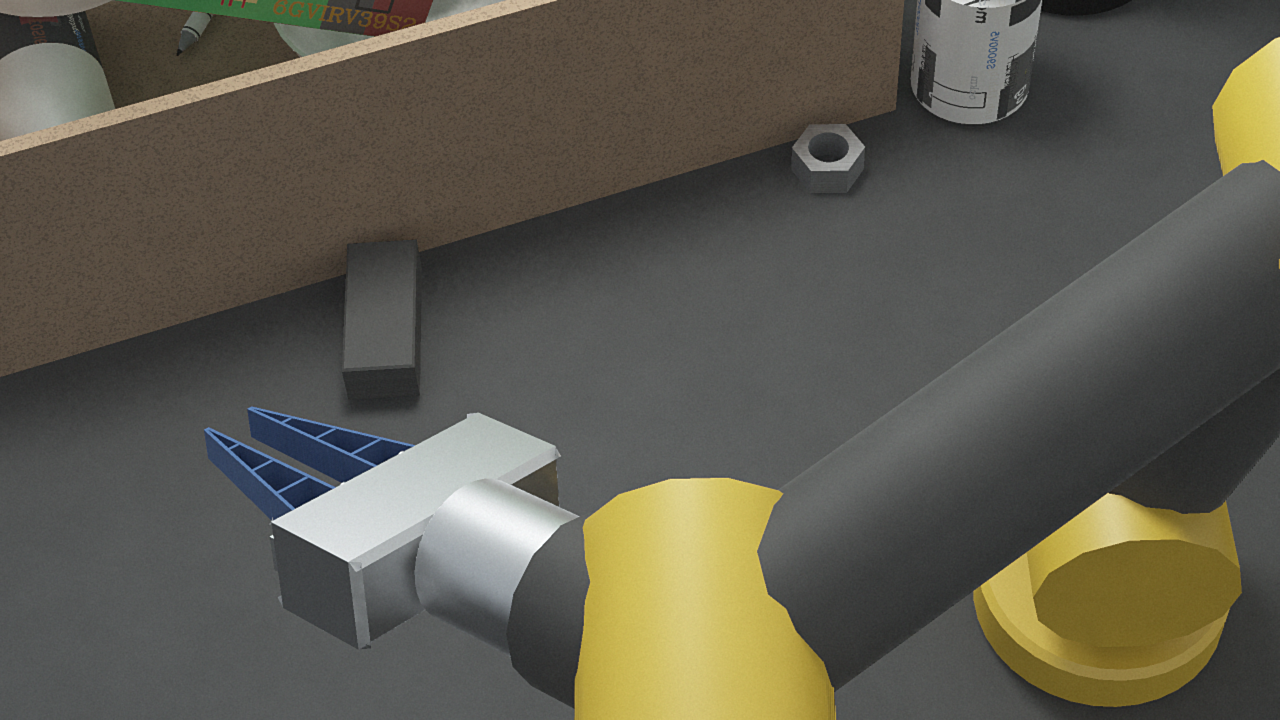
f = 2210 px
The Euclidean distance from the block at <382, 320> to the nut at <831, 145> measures 1.0 ft.
